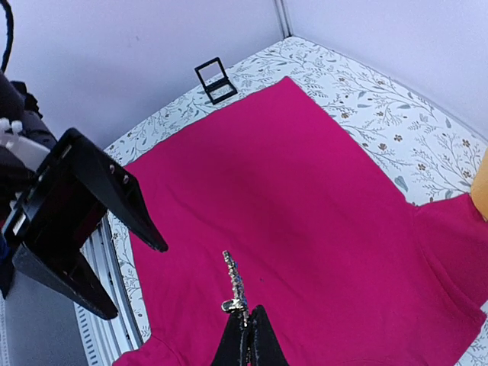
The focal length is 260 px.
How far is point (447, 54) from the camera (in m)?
0.350
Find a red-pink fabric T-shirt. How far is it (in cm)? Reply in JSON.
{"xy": [364, 277], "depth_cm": 30.9}
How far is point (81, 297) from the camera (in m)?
0.130
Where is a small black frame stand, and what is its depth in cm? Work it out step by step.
Location: (221, 83)
Endpoints: (203, 87), (227, 74)
Span in the image = sqrt((227 - 203)^2 + (87 - 74)^2) = 27 px
Real span: about 7.2 cm
Distance from the camera = focal length * real span / span in the image = 260 * 7.2 / 27 = 69.3 cm
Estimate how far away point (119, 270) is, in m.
0.430
